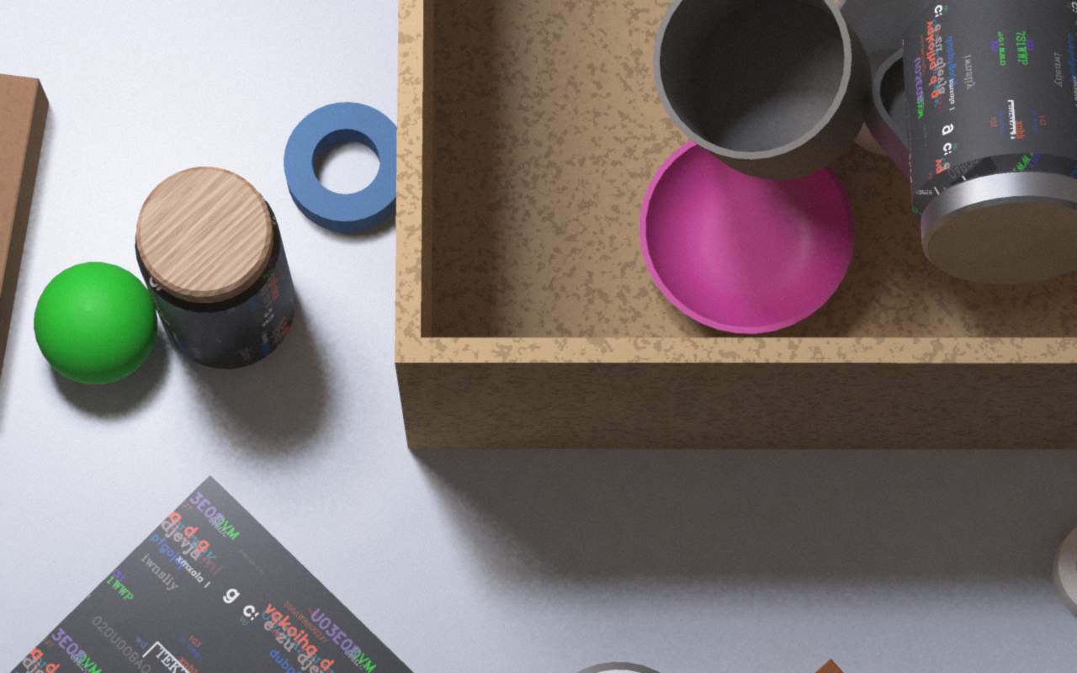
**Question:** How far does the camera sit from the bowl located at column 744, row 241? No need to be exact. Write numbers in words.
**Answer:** One hundred sixty centimetres

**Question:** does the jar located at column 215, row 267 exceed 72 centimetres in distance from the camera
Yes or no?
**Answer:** Yes

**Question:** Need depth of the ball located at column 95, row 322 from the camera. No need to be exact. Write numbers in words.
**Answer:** One hundred fifty-four centimetres

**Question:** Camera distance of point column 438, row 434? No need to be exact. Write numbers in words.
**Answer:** One hundred fifty-five centimetres

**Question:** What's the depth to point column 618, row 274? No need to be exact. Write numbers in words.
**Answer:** One hundred sixty centimetres

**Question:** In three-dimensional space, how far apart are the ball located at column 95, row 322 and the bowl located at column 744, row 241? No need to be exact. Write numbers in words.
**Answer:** Thirty-one centimetres

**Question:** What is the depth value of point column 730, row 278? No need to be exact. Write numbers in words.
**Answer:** One hundred fifty-nine centimetres

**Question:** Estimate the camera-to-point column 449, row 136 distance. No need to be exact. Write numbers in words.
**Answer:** One hundred sixty-one centimetres

